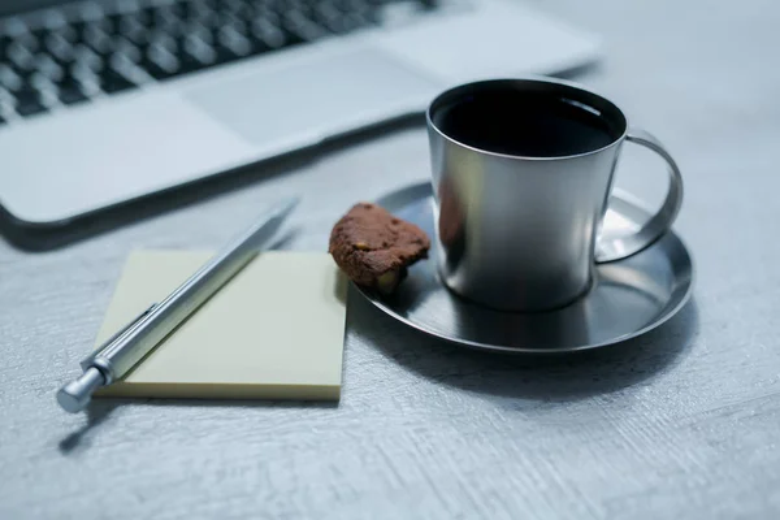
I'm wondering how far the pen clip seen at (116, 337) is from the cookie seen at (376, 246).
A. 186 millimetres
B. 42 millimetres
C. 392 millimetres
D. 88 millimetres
D
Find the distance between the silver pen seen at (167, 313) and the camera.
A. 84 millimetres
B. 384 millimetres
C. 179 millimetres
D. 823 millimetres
B
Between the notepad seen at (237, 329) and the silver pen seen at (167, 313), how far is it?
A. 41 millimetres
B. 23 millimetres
B
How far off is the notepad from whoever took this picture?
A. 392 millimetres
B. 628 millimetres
A
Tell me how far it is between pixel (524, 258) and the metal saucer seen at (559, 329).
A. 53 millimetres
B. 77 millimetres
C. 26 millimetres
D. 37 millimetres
C
